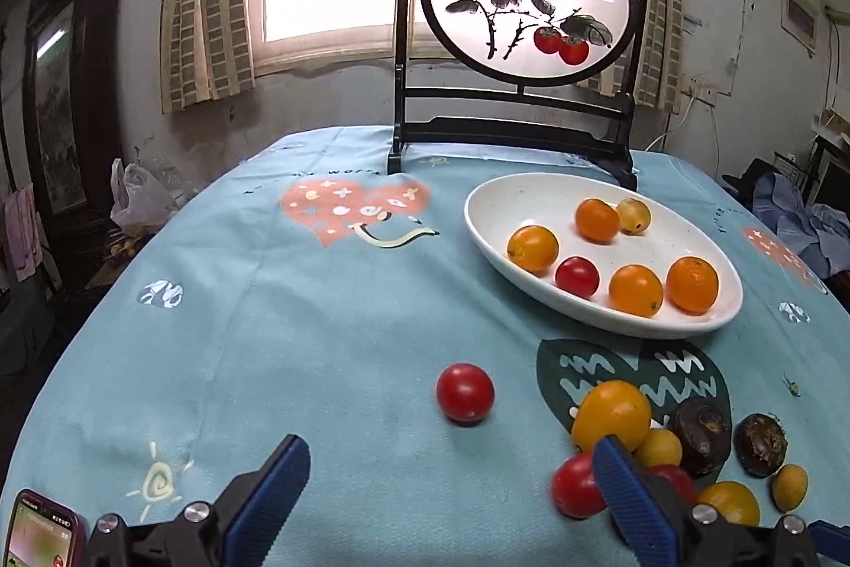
1. If someone meant to list the orange at (691, 278) and the red tomato at (464, 387) from right to left but mistakenly went left to right, which would they name first, the red tomato at (464, 387) or the orange at (691, 278)?
the red tomato
2. Suppose the red tomato at (464, 387) gets towed away from the orange at (691, 278). Which side of the red tomato at (464, 387) is at the back, left or right?
right
